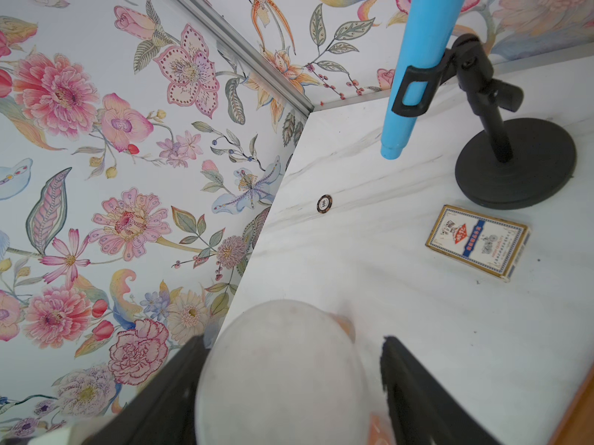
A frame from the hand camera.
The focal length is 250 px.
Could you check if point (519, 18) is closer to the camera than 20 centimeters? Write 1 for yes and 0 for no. 0
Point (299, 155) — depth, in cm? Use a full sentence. The camera sees point (299, 155) at a depth of 67.8 centimeters.
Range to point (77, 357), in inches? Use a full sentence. The distance from the camera to point (77, 357) is 21.7 inches.
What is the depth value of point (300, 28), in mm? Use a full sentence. Point (300, 28) is at a depth of 487 millimeters.
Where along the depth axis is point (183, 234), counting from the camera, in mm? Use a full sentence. The camera sees point (183, 234) at a depth of 636 millimeters.
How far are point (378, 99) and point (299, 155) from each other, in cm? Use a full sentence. The 3D distance between point (378, 99) and point (299, 155) comes to 23.5 centimeters.
